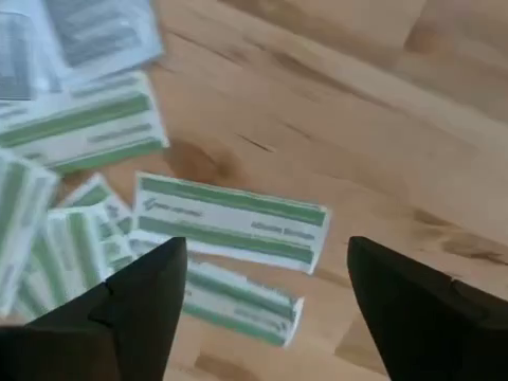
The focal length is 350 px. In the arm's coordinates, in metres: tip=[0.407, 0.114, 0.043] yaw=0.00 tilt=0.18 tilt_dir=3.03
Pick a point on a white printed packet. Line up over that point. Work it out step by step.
White printed packet: pixel (237, 223)
Going straight down, the gripper lands at: (283, 197)
Gap right in the image ≈ -0.020 m
Gap up in the image ≈ -0.014 m
Image right, in the arm's axes = (cos(yaw), sin(yaw)) = (cos(0.00), sin(0.00)) = (1.000, 0.000)
Image up, in the arm's axes = (-sin(yaw), cos(yaw)) = (0.000, 1.000)
Move = gap right × image right + gap up × image up = -0.020 × (1.000, 0.000) + (-0.014) × (0.000, 1.000) = (-0.020, -0.014) m
New position = tip + move = (0.407, 0.114) + (-0.020, -0.014) = (0.387, 0.100) m
Distance to move = √((-0.020)² + (-0.014)²) = 0.024 m
Lined up already (within 0.02 m)? 0.024 ≥ 0.02, so no
